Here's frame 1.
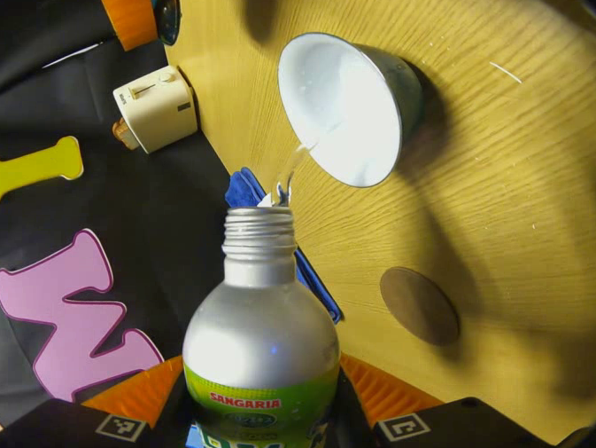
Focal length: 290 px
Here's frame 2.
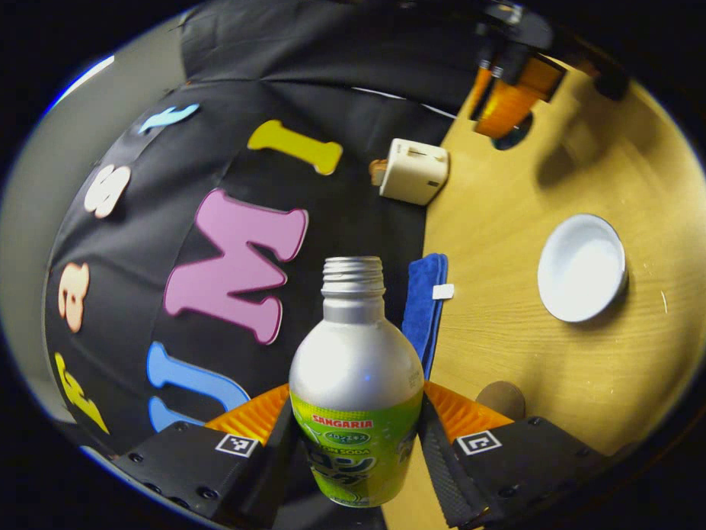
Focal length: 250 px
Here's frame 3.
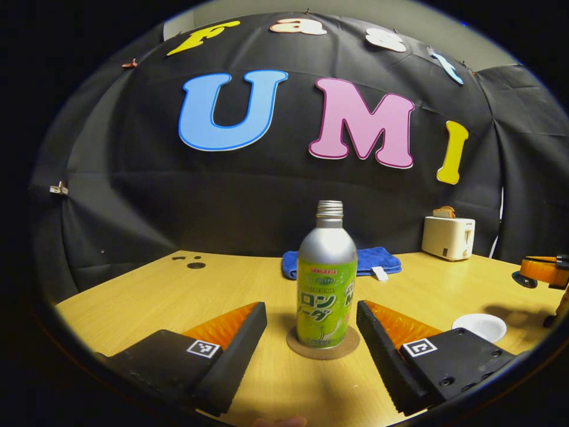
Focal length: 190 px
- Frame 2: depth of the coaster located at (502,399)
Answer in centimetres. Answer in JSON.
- {"estimate_cm": 20.0}
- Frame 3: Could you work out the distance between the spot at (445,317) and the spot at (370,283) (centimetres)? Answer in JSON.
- {"estimate_cm": 19.5}
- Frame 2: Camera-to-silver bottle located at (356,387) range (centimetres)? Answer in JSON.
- {"estimate_cm": 7.9}
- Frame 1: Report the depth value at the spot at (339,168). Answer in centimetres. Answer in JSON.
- {"estimate_cm": 15.3}
